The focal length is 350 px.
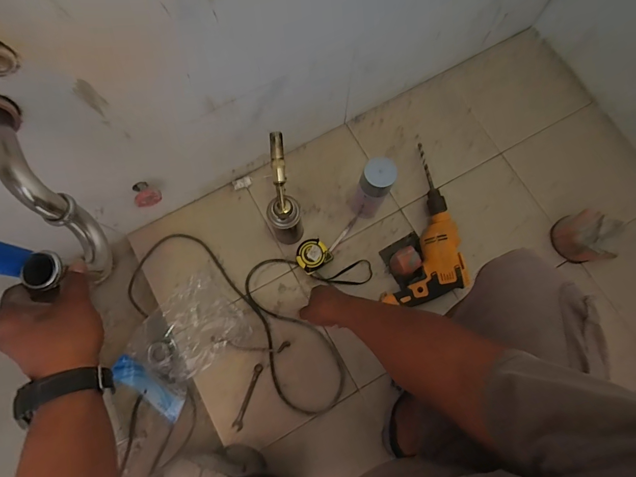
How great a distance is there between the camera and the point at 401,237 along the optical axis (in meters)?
0.86

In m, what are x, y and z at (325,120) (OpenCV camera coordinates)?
(0.018, -0.287, 0.856)

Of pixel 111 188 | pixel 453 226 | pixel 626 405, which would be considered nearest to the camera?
pixel 626 405

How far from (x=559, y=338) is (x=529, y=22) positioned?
98.5 centimetres

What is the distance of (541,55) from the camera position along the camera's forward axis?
1.00m

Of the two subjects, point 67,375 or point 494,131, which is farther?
point 494,131

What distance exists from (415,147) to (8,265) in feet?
2.66

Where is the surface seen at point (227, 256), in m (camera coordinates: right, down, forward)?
(-0.212, 0.041, 0.824)

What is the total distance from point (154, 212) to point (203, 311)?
0.805 feet

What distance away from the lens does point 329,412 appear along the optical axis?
0.75 meters

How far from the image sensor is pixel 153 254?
0.82m

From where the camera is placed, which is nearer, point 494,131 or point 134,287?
point 134,287

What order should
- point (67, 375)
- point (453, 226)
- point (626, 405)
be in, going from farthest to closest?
point (453, 226) > point (67, 375) > point (626, 405)

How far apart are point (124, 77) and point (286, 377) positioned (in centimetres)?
62.1

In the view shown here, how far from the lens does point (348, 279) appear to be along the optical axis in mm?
826

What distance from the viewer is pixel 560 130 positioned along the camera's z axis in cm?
109.4

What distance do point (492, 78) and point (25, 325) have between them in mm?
1287

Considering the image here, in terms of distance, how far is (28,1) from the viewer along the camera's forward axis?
0.34 meters

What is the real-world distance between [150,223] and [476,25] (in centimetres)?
90.8

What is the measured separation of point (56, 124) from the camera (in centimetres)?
47.6

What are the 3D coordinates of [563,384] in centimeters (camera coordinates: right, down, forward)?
(18.3, 10.9, 26.2)

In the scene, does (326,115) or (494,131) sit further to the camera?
(494,131)

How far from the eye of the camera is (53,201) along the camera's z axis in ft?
1.41
